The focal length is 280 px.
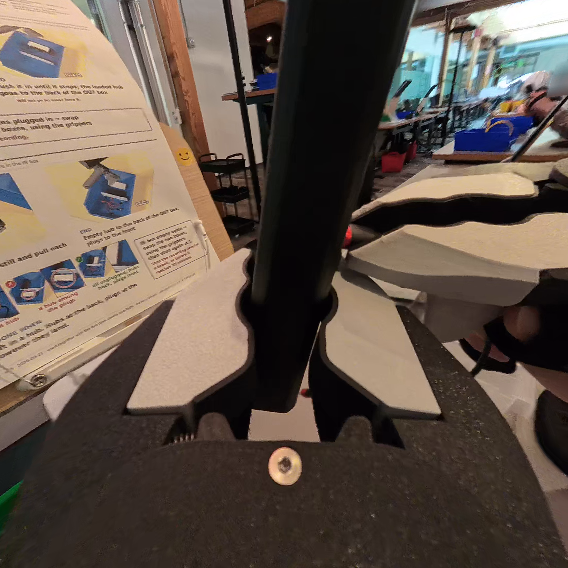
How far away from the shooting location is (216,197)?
2.545m

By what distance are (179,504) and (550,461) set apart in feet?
1.347

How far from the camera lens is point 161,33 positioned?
2.270 metres

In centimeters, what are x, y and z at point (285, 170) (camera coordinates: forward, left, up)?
(6.3, 0.0, 2.7)

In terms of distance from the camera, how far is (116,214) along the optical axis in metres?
0.322

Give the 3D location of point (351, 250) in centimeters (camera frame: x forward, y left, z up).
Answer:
(10.2, -2.5, 1.3)

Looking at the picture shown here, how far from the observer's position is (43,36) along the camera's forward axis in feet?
0.974

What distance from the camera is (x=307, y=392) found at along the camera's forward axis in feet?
1.272

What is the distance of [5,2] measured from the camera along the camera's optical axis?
11.61 inches

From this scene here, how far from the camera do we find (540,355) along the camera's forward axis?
10.2 centimetres

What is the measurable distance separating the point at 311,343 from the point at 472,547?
6.1 cm

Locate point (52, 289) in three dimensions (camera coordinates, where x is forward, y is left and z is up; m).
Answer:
(0.283, 0.231, -0.004)

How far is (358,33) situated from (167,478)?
0.086 m

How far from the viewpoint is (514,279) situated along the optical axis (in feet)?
0.269

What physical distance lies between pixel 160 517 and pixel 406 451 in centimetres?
4.3

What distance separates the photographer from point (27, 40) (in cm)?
28.6

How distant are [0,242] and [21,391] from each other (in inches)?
5.47
